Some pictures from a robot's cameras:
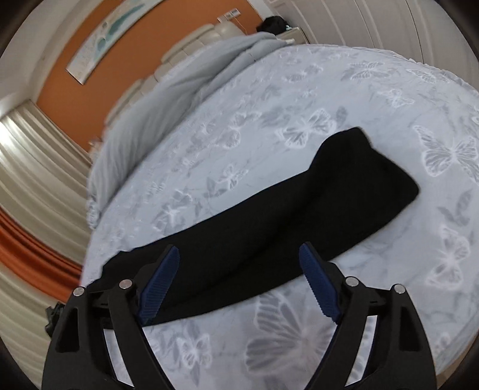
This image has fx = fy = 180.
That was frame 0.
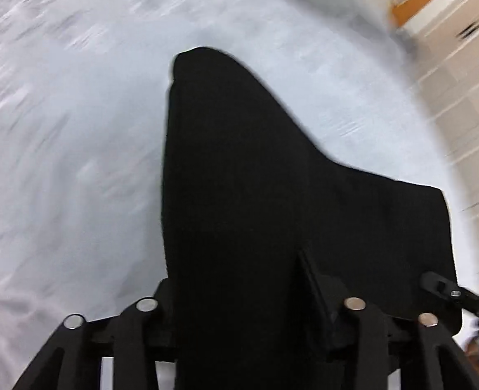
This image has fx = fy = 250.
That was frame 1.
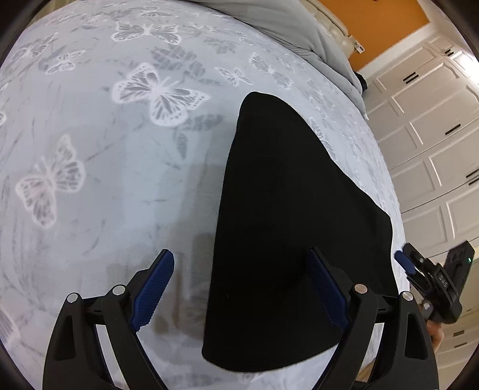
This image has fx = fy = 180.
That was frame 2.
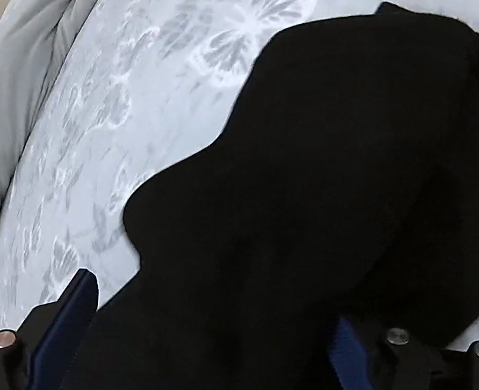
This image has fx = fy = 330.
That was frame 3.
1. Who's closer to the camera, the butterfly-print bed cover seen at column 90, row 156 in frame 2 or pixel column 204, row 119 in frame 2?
the butterfly-print bed cover seen at column 90, row 156 in frame 2
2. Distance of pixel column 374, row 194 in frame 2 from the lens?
~0.433 meters
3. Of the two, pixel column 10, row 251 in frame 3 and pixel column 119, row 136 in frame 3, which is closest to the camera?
pixel column 119, row 136 in frame 3
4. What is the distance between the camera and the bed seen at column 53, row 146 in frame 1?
~0.167 meters
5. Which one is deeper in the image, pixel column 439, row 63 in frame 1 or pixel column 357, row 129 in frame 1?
pixel column 439, row 63 in frame 1
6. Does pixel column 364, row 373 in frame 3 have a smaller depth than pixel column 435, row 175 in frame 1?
yes
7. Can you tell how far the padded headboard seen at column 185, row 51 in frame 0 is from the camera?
~1.294 meters
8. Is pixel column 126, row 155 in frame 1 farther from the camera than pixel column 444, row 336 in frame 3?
yes
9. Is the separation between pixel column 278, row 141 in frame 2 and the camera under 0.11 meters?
no
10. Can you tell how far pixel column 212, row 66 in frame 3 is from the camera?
~0.225 meters
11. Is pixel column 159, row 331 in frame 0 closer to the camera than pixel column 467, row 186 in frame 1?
yes
